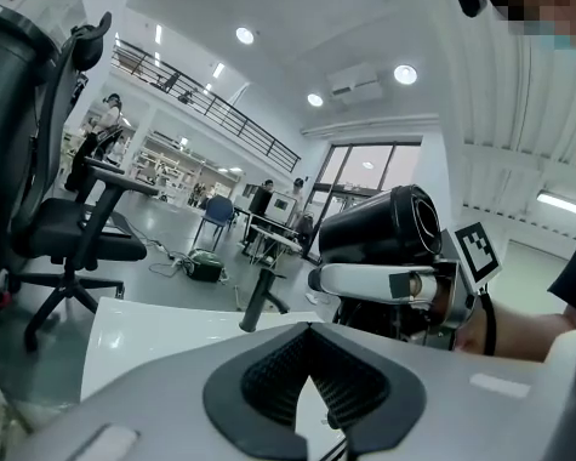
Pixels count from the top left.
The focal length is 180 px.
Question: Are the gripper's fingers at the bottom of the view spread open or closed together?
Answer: The gripper looks closed, with its fingertips meeting.

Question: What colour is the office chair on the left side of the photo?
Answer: The office chair on the left is black.

Question: What's the distance from my viewpoint to point (x=457, y=262)? Give it in m.
Answer: 0.12

Question: Report the depth value at point (x=399, y=115). Give it in m.
Answer: 3.93

Question: How far does the camera sit from the spot at (x=382, y=227)? Give it in m.
Answer: 0.13

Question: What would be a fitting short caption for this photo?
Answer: Wrist-level view of a busy workshop

